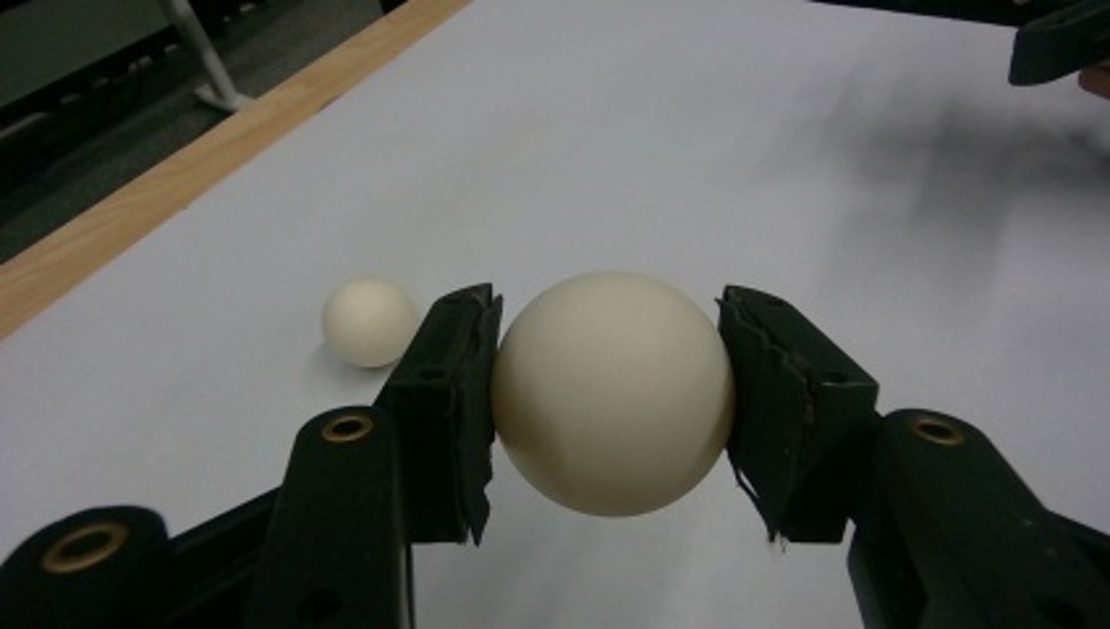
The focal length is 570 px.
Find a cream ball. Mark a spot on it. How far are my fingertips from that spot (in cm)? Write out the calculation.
Where the fingertips would meet: pixel (603, 353), depth ~ 11.4 cm
Cream ball: pixel (611, 391), depth ~ 7.1 cm
Forward = object depth - fingertip depth = 7.1 - 11.4 = -4.3 cm
Right of the fingertips ~ -0.3 cm
Down from the fingertips ~ 0.2 cm
Straight-line distance = sqrt(forward**2 + right**2 + down**2) = sqrt((-4.3)**2 + (-0.3)**2 + 0.2**2) = 4.3 cm
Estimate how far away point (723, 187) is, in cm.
32.3
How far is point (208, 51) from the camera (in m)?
1.536
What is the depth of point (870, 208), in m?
0.304
